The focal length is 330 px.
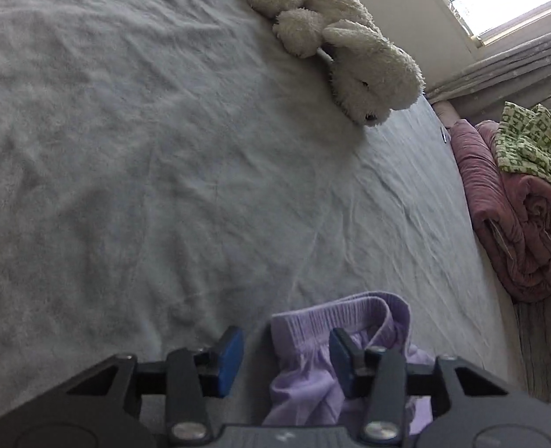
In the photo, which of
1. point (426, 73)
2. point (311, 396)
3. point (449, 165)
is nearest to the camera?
point (311, 396)

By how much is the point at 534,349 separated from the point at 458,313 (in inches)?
28.61

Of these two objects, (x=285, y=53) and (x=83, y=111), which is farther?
(x=285, y=53)

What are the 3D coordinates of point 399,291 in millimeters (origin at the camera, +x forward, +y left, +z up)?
(311, -126, -66)

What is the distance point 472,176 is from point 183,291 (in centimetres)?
104.1

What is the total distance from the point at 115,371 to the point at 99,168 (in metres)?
0.099

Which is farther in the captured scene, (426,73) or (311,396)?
(426,73)

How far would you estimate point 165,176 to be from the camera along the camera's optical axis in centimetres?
16.7

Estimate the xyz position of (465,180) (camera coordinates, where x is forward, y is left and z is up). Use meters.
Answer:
(0.949, -0.621, 0.159)

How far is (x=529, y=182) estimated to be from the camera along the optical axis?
0.737m

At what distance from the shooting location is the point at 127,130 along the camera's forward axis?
159mm

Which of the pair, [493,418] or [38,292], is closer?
[493,418]

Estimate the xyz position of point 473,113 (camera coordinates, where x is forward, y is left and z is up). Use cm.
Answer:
(194.9, -139.2, 82.6)

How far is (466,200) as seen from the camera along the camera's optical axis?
0.882 metres

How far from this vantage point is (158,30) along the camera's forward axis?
0.210m

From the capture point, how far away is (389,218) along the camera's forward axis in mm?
357

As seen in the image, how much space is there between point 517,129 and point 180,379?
1249 mm

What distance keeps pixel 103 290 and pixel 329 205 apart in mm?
196

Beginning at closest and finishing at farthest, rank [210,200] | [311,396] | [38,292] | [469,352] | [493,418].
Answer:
[493,418]
[38,292]
[311,396]
[210,200]
[469,352]

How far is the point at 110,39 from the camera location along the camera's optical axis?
6.77 inches

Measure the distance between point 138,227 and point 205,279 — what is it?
4.2cm

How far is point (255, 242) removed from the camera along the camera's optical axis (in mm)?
194

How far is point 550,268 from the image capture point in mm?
805
